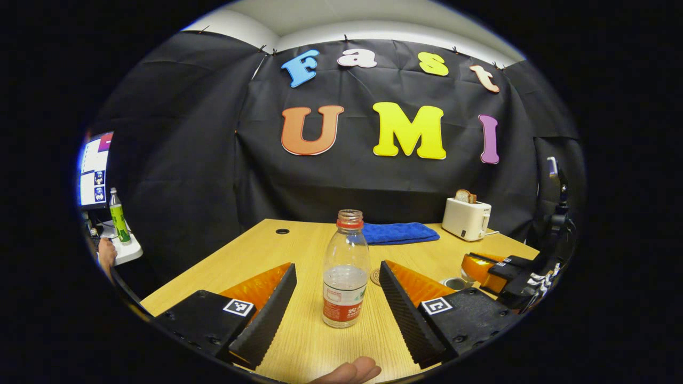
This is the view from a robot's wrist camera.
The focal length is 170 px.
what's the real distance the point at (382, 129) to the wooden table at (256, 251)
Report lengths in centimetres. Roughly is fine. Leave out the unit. 68
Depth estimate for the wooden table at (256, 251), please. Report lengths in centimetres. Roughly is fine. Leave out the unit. 40
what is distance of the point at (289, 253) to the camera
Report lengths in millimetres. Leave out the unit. 416
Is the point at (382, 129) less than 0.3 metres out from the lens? No.
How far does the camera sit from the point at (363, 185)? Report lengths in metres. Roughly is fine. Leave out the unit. 0.67
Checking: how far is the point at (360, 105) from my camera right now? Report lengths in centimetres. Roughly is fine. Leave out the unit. 66
